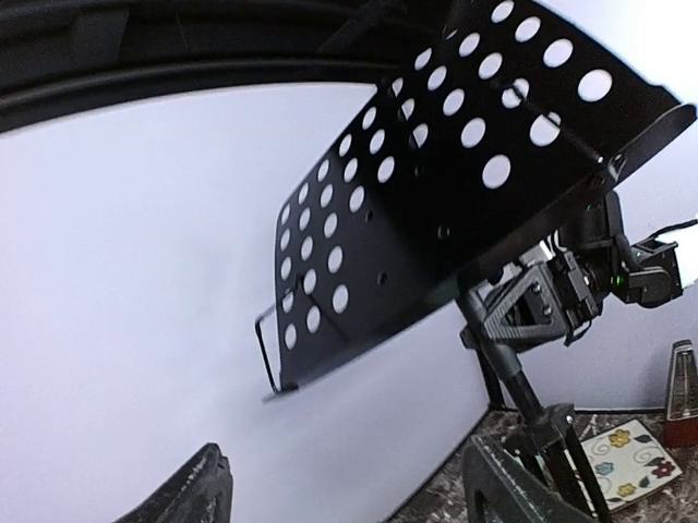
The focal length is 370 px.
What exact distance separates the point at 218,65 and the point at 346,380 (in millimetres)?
2514

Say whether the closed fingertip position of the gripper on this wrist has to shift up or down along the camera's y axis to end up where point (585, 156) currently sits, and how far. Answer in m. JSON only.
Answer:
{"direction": "up", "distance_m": 0.108}

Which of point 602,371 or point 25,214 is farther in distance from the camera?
point 602,371

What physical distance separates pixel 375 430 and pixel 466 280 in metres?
0.609

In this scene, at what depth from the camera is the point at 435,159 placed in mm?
254

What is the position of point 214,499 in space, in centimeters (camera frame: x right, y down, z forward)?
(-3.0, 5.7, 7.4)

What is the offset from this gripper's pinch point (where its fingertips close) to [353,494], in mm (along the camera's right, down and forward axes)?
(25, 410, 561)

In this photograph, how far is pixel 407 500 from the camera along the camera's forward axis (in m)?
0.717

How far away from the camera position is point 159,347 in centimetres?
51.9

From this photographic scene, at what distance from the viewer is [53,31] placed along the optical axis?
5.502 ft

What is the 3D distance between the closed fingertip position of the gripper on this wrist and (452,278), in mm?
140

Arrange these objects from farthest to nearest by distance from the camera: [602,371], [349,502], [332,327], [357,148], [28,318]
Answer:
[602,371], [349,502], [28,318], [357,148], [332,327]

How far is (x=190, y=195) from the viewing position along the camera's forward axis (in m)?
0.593

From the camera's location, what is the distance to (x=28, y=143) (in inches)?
16.77

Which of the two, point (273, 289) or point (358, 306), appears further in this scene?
point (273, 289)

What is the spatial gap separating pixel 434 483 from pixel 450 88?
0.793 meters

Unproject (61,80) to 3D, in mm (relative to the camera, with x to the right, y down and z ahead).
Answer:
(-1694, -1113, 1646)

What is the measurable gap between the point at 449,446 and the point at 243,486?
53.3 centimetres

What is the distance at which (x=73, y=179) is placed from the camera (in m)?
0.472

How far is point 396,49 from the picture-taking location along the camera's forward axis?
3447mm

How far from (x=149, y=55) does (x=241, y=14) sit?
0.798 m

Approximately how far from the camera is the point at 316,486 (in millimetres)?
615

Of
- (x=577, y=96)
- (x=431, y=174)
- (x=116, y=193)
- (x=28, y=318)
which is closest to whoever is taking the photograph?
(x=577, y=96)

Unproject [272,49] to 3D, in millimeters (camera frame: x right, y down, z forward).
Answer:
(-549, -1724, 2657)

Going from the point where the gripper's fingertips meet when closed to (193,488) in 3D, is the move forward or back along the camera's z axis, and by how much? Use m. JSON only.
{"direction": "back", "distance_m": 0.025}

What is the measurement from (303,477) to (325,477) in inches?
1.88

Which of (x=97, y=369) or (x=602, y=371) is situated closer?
(x=97, y=369)
